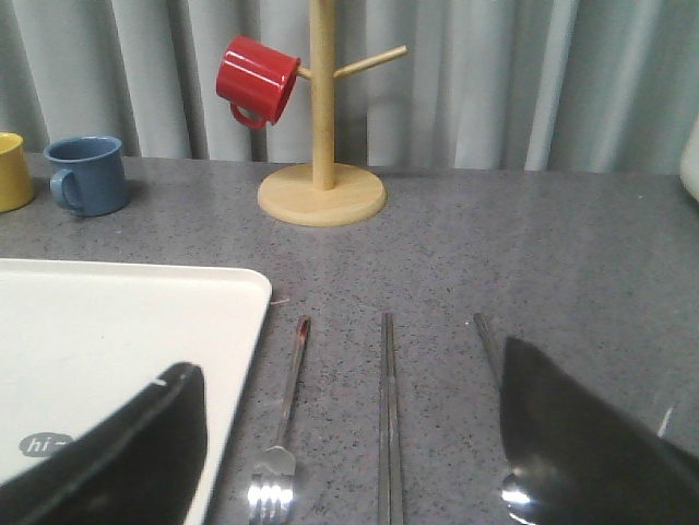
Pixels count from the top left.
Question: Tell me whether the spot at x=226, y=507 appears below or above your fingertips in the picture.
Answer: below

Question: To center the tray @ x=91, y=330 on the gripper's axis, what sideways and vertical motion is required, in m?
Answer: 0.203 m left / 0.136 m down

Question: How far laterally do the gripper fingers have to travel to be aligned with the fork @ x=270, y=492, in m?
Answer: 0.047 m left

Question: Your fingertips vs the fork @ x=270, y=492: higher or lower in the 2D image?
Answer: higher

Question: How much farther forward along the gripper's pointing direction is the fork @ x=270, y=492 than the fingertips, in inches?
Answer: about 5.5 in

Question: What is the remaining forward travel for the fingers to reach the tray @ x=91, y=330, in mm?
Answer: about 273 mm

